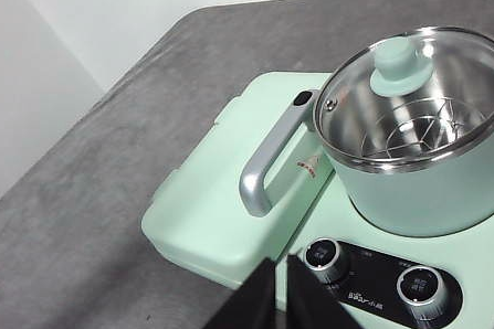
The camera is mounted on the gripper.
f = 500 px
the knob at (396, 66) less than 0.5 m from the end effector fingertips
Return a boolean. True
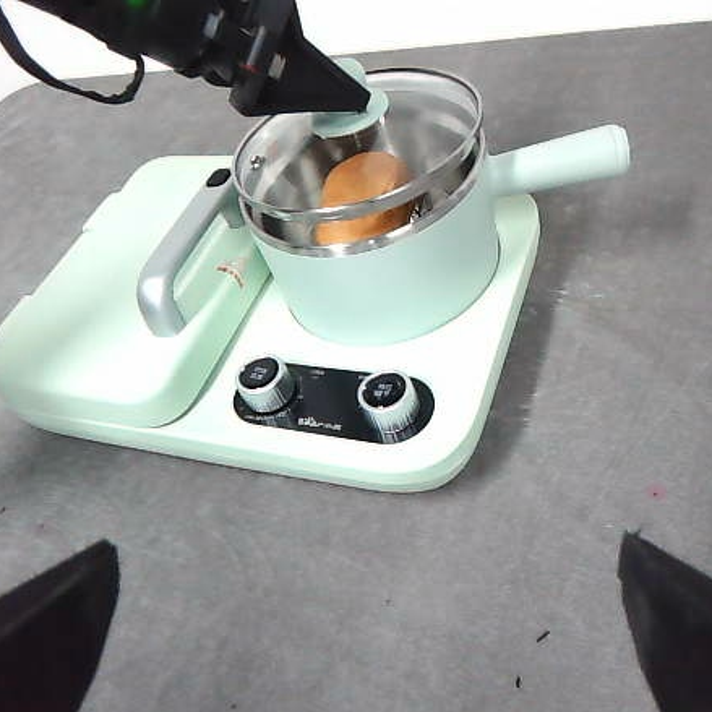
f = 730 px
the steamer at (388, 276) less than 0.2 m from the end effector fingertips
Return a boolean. False
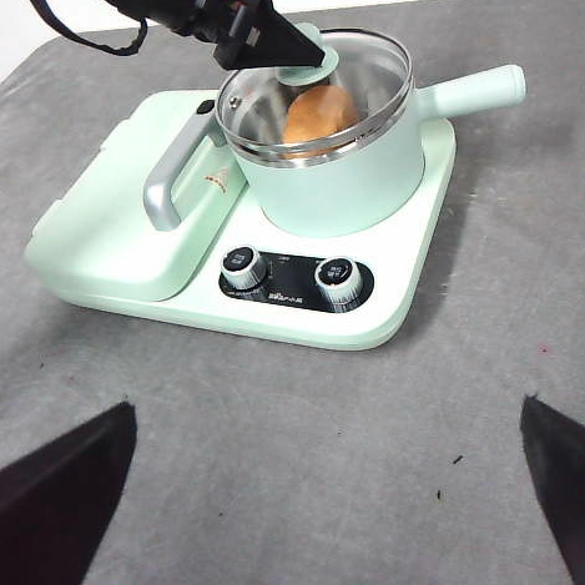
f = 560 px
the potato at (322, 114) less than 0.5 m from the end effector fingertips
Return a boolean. True
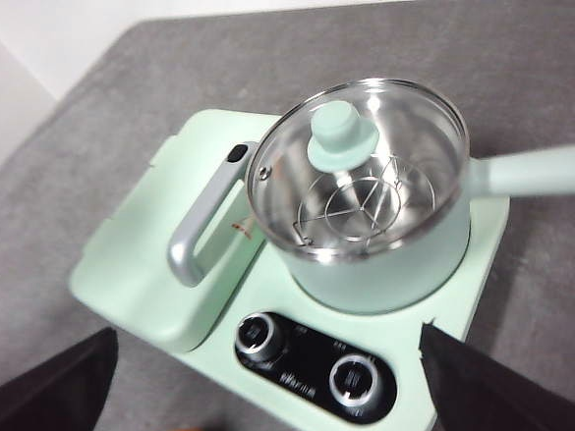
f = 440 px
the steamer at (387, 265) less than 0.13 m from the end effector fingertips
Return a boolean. False
